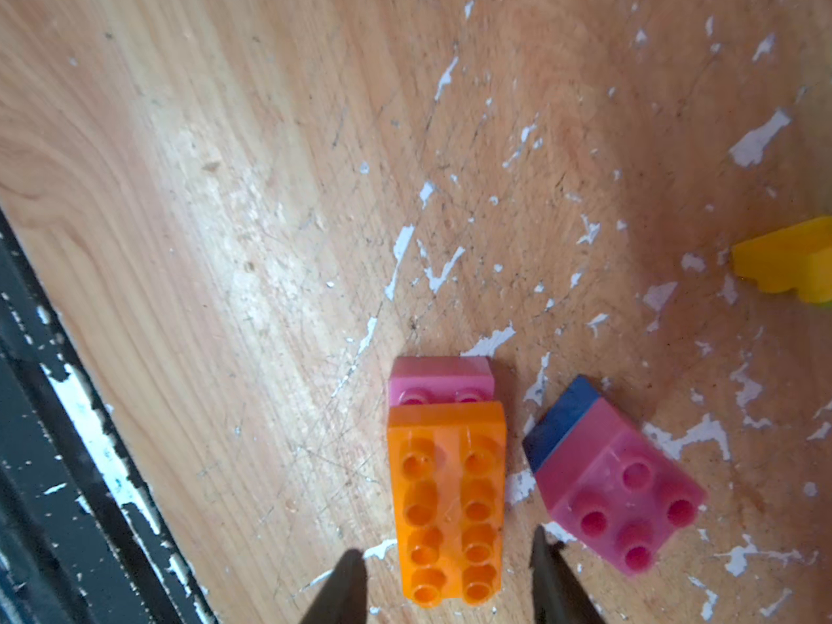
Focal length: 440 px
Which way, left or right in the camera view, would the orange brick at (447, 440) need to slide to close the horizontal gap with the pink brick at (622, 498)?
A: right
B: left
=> A: right
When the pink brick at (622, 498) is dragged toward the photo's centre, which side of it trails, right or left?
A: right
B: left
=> A: right
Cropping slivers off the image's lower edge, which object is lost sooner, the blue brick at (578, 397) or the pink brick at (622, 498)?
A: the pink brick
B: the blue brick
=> A: the pink brick
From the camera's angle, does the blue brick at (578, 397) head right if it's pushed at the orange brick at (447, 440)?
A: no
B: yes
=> A: no
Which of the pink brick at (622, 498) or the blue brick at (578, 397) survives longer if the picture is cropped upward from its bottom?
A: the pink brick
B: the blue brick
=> B: the blue brick
